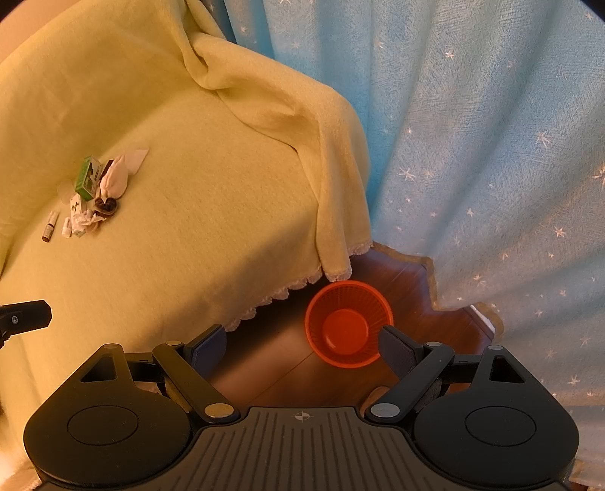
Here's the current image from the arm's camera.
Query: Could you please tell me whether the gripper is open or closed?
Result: The gripper is open.
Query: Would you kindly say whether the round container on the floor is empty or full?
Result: It looks empty.
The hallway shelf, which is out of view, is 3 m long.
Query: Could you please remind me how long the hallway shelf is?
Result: 3 m
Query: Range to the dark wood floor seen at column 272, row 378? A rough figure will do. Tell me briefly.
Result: Around 66 centimeters.
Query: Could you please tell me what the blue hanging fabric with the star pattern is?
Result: It is a curtain.
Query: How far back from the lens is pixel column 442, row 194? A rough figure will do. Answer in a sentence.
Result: I'd estimate 48 centimeters.
